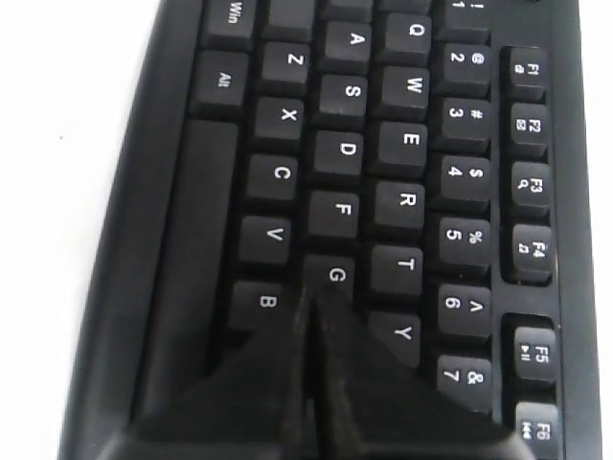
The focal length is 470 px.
pixel (356, 51) distance from lens - 0.15 m
3D distance between pixel (408, 80) and pixel (311, 139) - 0.04 m
depth of pixel (166, 156) - 0.14 m
